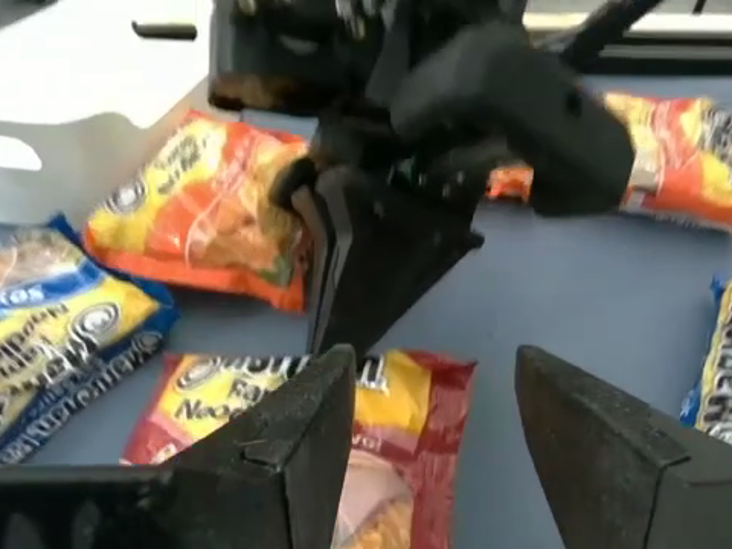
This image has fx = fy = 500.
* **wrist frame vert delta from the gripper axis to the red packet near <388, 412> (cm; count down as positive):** 4.7
